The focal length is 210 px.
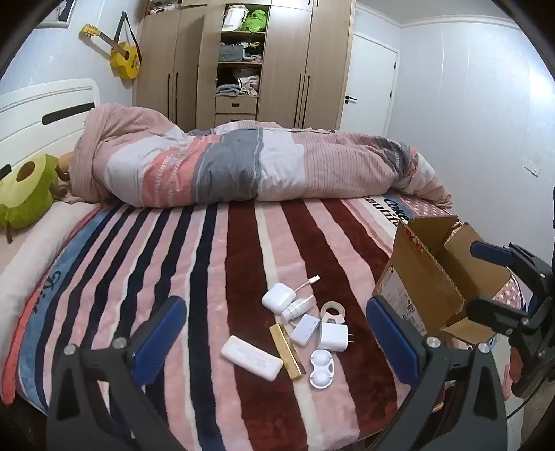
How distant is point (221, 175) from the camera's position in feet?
1.793

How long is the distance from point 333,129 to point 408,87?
1351mm

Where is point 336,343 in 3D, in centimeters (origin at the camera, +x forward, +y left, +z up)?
(27.2, -8.6, -15.7)

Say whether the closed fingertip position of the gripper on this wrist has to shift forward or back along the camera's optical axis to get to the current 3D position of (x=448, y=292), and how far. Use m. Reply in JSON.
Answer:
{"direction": "forward", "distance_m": 0.044}

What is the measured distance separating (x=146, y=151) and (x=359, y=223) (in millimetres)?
686

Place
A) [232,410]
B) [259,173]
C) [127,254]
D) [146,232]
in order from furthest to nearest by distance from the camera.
[259,173] > [146,232] > [127,254] > [232,410]

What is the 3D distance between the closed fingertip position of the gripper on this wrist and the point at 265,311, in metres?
0.222

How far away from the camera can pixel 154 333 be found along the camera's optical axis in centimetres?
7.5

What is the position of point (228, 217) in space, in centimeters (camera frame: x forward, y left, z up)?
(56.3, 13.0, 4.9)

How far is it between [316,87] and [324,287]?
206.5 cm

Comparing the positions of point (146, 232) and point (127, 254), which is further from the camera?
point (146, 232)

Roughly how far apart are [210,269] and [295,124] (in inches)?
77.49

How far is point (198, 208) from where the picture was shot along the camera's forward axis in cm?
59.1

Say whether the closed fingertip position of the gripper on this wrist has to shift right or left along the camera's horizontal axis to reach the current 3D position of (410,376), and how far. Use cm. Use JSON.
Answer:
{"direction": "right", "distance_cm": 5.1}

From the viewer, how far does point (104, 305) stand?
0.282m

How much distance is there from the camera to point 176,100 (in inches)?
61.98

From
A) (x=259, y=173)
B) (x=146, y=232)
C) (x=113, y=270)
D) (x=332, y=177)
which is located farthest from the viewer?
(x=332, y=177)

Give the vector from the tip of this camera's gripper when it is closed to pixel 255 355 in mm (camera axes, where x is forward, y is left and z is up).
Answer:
(125, 29, -129)

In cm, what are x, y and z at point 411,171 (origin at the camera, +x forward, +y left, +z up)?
(71.5, -54.9, 25.9)

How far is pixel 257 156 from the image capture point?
0.603 meters

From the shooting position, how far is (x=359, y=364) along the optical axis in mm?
259

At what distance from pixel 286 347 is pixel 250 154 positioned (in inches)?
20.67

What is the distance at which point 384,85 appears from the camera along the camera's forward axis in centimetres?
211.6

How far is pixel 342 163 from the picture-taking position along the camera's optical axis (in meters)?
0.661

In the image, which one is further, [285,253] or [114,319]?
[285,253]

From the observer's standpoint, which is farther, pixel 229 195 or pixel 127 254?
pixel 229 195

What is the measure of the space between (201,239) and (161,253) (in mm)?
100
